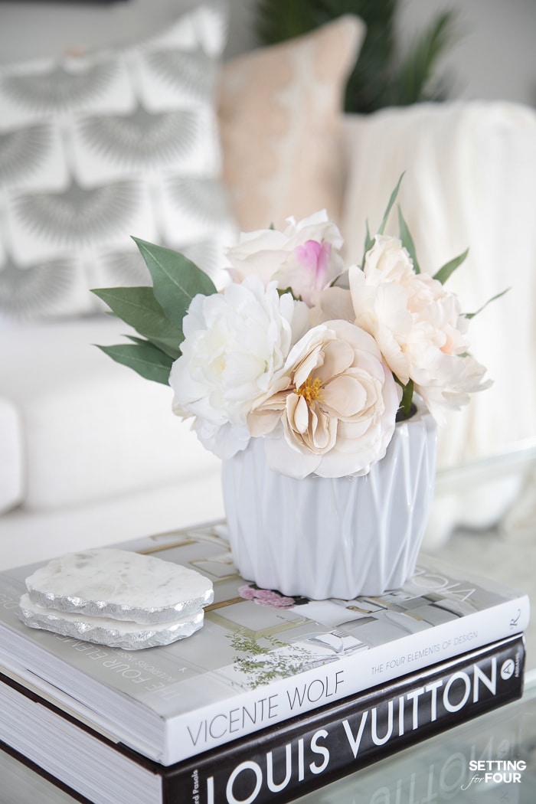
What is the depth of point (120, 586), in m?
0.999
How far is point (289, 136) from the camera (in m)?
2.618
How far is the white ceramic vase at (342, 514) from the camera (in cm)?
105.1
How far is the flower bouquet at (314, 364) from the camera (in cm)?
103.8
